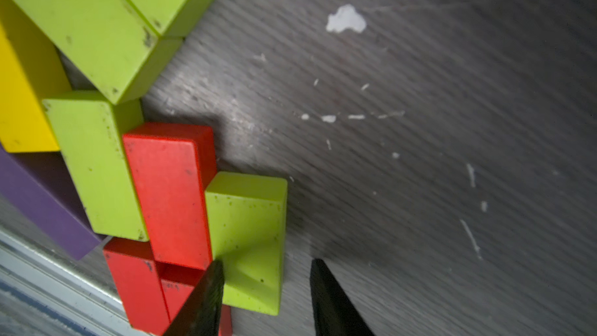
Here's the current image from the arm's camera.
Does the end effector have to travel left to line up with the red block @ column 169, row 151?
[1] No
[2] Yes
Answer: 2
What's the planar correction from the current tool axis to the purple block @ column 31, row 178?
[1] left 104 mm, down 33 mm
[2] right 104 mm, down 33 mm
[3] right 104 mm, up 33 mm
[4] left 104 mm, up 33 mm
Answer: 4
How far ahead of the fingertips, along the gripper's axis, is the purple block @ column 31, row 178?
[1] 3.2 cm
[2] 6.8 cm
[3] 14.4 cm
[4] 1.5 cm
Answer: 4
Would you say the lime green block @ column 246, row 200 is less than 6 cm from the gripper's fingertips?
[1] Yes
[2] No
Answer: 1
